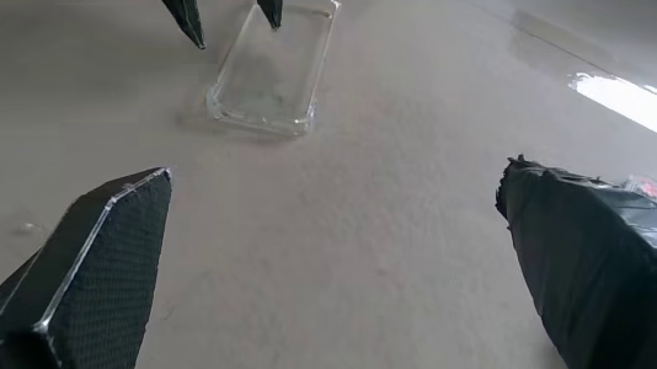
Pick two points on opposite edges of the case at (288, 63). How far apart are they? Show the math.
True span ≈ 6.0 cm
Edges: (229, 49), (321, 72)
Span in the image = √((321 - 229)² + (72 - 49)²) = 95 px
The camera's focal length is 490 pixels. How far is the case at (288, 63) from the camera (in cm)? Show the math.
Depth = focal length × true span / span in the image = 490 × 6.0 / 95 = 30.9 cm
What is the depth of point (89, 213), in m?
0.073
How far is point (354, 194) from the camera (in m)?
0.238
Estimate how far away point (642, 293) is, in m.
0.062
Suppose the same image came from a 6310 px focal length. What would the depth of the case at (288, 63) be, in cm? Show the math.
Depth = focal length × true span / span in the image = 6310 × 6.0 / 95 = 398.5 cm
